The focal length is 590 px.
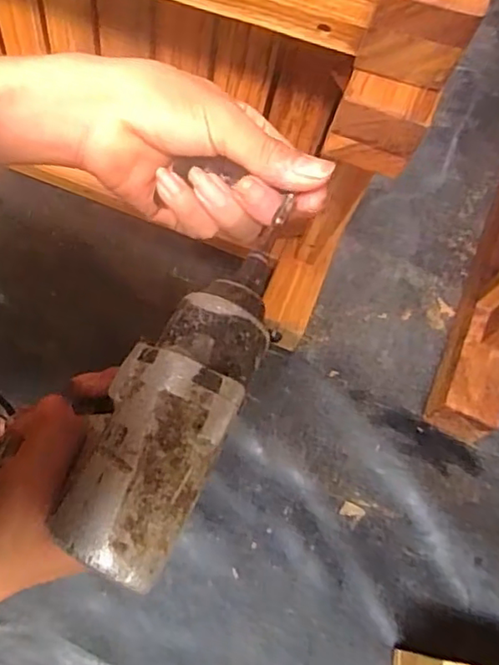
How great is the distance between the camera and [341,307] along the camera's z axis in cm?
60.2

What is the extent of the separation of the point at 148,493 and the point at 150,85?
185mm

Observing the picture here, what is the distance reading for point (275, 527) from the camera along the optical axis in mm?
508

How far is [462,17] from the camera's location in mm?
273

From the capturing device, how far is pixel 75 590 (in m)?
0.461

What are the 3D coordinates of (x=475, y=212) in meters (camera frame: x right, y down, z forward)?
(0.228, -0.129, 0.673)

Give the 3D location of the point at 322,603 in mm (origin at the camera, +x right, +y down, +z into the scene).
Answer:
(49, 213, 489)

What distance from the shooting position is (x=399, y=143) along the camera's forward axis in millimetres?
317

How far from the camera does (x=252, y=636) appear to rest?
470mm

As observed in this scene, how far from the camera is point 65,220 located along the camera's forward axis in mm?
597

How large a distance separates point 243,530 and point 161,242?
29.0 centimetres

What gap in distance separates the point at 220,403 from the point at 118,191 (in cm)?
13.5

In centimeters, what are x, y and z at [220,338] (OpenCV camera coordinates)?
(-1.5, 0.2, 24.0)

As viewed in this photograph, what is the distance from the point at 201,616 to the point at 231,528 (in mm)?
72

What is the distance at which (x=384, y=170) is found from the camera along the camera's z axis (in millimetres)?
336

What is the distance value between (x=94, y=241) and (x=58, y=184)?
72mm

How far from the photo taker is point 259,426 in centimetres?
53.6

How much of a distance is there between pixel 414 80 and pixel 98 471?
0.243 meters
